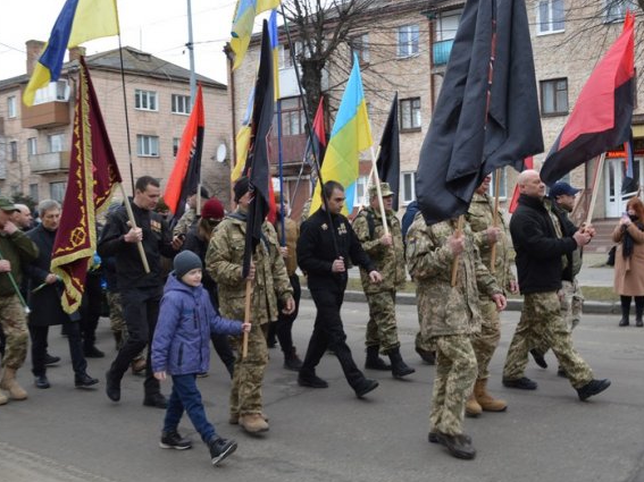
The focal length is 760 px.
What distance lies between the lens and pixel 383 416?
20.1ft

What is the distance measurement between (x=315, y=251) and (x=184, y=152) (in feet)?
10.9

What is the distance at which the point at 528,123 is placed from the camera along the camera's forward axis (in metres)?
5.21

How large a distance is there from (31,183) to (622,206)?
39598mm

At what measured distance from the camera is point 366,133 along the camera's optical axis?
8.80 m

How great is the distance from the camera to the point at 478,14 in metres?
5.24

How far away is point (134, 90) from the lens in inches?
1883

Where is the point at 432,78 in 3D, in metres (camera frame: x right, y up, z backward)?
(4.65, 6.85, -31.87)

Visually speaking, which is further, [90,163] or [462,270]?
[90,163]

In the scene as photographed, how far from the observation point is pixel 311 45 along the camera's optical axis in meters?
20.7

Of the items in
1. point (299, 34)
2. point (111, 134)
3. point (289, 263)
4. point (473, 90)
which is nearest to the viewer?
point (473, 90)

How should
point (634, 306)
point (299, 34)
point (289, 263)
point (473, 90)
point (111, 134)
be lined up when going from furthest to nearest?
point (111, 134) > point (299, 34) > point (634, 306) > point (289, 263) > point (473, 90)

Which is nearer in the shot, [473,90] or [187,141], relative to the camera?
[473,90]

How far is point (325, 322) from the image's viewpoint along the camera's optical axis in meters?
6.81

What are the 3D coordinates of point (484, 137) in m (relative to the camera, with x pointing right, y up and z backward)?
(1.10, 0.70, -5.13)

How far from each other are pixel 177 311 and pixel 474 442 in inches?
89.5

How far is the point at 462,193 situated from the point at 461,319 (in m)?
0.88

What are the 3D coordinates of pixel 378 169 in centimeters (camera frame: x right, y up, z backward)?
(72, 91, -962)

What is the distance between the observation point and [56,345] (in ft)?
33.5

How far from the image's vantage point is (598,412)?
236 inches

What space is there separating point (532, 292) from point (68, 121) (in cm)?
4590

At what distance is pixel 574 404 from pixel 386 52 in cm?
2573

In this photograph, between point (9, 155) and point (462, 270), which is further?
point (9, 155)
